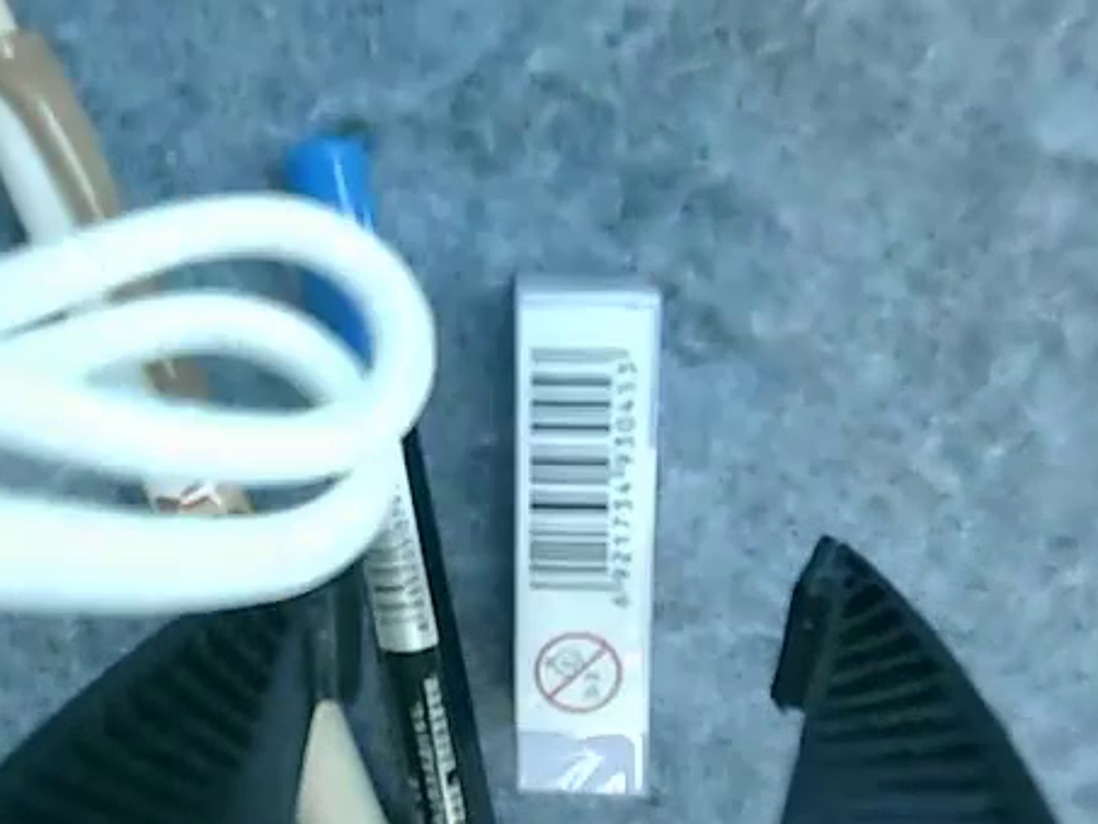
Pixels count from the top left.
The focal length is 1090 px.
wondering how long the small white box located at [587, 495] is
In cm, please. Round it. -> roughly 6 cm
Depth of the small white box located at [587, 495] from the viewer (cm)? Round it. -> roughly 12 cm
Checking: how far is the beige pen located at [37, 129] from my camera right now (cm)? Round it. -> roughly 12 cm
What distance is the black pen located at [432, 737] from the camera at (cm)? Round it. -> roughly 14 cm
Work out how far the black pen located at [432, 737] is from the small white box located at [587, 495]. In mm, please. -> roughly 39 mm
